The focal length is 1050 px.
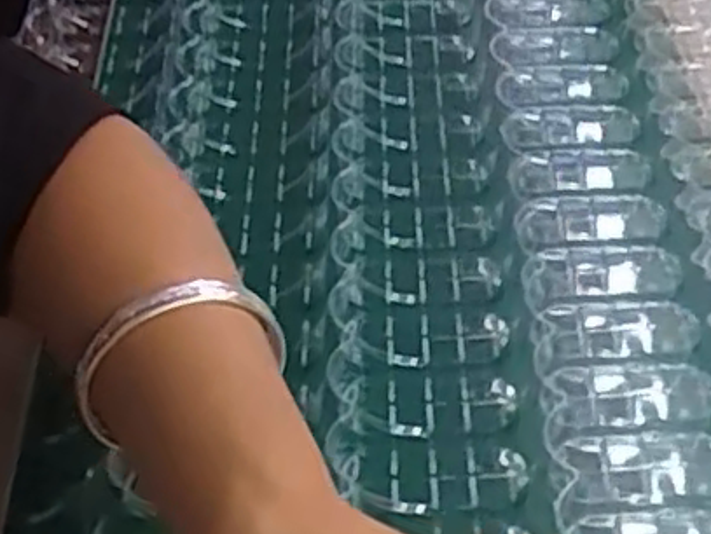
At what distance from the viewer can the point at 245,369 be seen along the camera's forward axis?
0.271m

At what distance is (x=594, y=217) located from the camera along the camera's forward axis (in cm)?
45.6

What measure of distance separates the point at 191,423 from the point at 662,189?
0.284m

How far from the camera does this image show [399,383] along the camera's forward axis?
1.325ft

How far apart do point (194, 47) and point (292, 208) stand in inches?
4.63

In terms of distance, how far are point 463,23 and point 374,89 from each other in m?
0.074

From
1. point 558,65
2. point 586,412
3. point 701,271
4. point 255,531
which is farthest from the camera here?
point 558,65

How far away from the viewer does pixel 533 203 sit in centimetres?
46.0

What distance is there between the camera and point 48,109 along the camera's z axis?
1.151 feet

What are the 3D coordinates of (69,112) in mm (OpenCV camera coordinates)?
(-94, -51, 352)

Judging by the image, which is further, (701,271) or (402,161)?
(402,161)

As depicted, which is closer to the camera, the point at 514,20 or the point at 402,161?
the point at 402,161

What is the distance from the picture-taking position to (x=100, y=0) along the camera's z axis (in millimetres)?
572

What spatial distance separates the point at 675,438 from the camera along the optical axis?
0.380 m

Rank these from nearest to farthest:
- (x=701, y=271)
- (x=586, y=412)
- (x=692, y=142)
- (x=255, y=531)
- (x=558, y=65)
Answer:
(x=255, y=531)
(x=586, y=412)
(x=701, y=271)
(x=692, y=142)
(x=558, y=65)

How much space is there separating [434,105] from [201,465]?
0.987ft

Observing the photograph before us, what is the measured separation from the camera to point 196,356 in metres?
0.274

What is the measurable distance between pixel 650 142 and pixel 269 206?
0.178 meters

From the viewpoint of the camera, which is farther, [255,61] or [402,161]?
[255,61]

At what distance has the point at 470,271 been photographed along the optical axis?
44.1 centimetres

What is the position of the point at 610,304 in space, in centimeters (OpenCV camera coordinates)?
(10.4, 1.5, 42.0)

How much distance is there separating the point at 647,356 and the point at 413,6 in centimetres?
25.1

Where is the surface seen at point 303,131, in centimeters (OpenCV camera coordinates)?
(-2.4, -6.4, 49.7)
